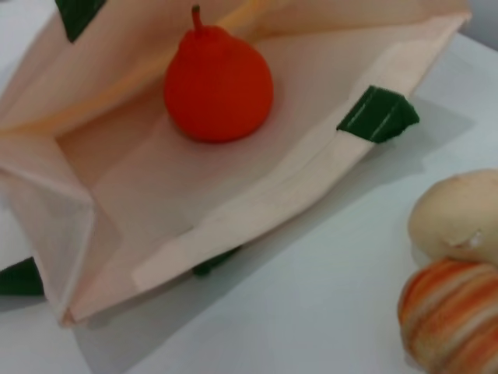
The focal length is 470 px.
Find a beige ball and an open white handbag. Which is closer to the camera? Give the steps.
Beige ball: at (458, 217), depth ~ 24.3 cm
Open white handbag: at (257, 187), depth ~ 32.0 cm
Depths: 24.3 < 32.0
Closer to the camera: beige ball
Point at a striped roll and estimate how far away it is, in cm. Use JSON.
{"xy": [452, 315], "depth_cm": 21.3}
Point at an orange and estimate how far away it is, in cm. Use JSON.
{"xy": [218, 84], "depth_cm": 33.2}
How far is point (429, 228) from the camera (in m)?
0.25
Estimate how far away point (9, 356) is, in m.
0.27
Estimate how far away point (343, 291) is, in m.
0.27
